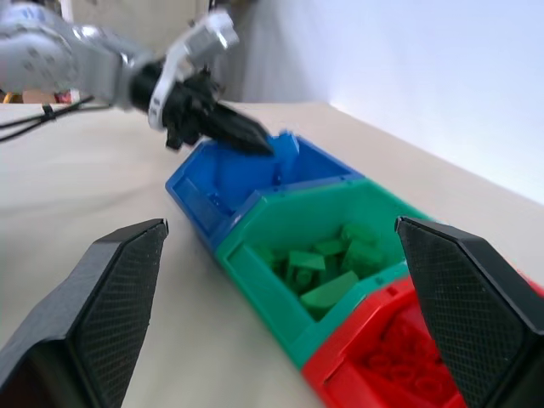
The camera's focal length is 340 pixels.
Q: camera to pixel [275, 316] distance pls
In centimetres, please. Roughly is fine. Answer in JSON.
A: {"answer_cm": 24}
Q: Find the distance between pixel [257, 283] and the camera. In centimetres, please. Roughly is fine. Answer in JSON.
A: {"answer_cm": 26}
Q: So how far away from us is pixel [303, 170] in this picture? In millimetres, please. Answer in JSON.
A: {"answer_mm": 413}
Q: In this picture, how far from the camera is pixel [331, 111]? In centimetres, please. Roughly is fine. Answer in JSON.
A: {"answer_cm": 91}
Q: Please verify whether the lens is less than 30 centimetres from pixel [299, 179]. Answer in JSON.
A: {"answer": false}
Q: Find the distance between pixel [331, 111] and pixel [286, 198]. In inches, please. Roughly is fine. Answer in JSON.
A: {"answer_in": 27}
